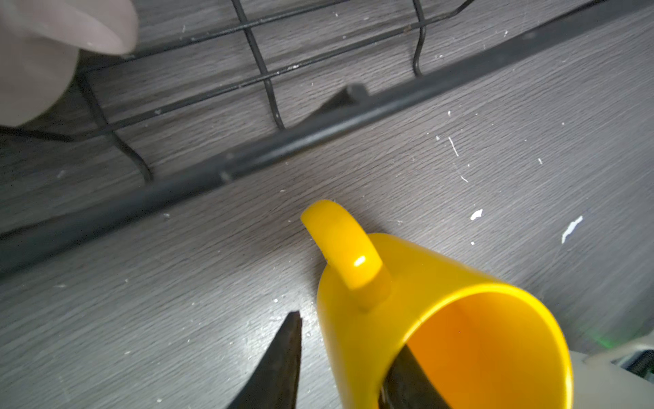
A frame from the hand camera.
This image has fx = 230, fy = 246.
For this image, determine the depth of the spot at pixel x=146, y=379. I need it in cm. 13.5 cm
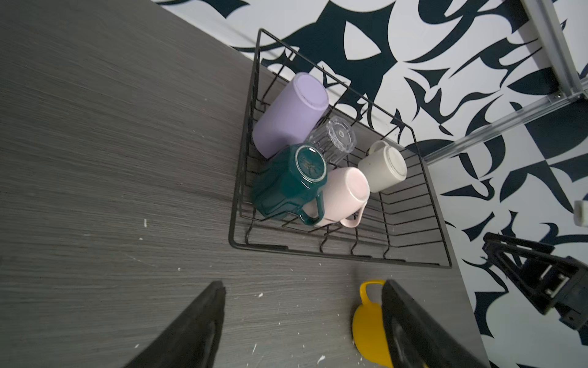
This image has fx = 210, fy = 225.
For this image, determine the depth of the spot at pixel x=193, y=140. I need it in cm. 32.6 cm
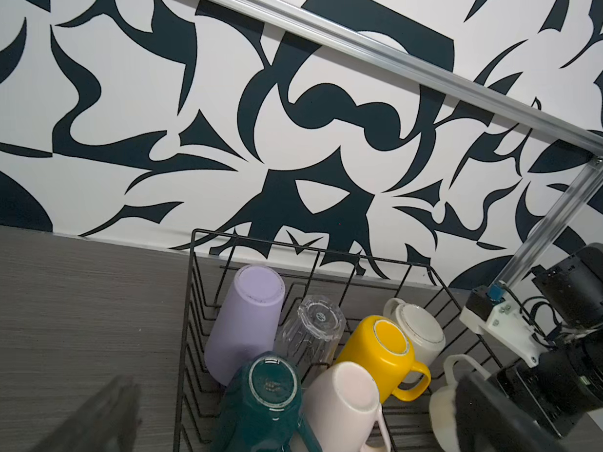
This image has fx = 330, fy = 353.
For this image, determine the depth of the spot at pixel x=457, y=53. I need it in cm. 54.4 cm
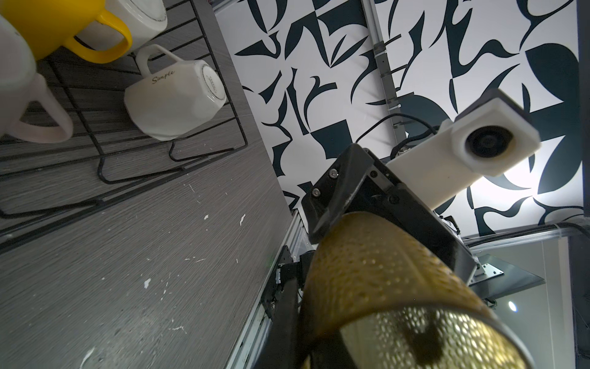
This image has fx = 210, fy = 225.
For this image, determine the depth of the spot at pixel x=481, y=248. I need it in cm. 72.3 cm
